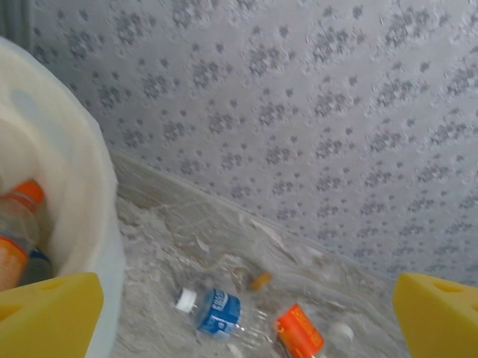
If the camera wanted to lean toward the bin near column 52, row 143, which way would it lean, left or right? left
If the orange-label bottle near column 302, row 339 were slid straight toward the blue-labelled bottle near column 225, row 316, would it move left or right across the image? left
